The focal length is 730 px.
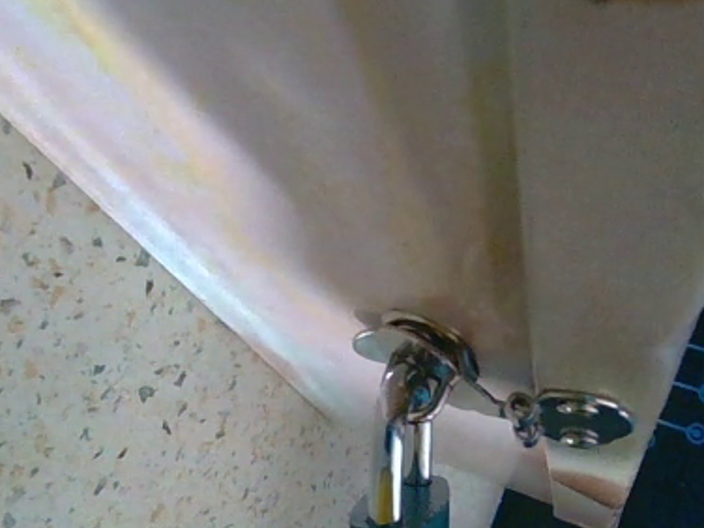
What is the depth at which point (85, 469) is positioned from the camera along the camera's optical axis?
4.94 inches

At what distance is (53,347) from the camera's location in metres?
0.113

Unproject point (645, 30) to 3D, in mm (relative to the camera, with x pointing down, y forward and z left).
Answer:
(-14, 43, -17)

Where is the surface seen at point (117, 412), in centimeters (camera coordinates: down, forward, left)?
(2.7, 13.0, 4.2)

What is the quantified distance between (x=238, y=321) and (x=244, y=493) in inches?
2.25

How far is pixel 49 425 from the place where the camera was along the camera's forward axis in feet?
0.379

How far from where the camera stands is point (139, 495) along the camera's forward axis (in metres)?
0.141

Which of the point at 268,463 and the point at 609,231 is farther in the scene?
the point at 268,463

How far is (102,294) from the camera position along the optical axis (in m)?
0.120

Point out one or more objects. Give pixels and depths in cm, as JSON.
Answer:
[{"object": "small metal hasp", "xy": [418, 349], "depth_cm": 9.5}]

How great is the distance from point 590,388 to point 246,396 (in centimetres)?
9.8

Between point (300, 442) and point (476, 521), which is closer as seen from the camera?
point (300, 442)

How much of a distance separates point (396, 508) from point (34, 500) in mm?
64

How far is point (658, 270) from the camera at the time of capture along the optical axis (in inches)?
2.46

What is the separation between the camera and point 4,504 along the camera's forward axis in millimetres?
111

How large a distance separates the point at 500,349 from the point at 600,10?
0.187 ft

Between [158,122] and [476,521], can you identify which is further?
[476,521]

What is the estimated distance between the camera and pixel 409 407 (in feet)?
0.293
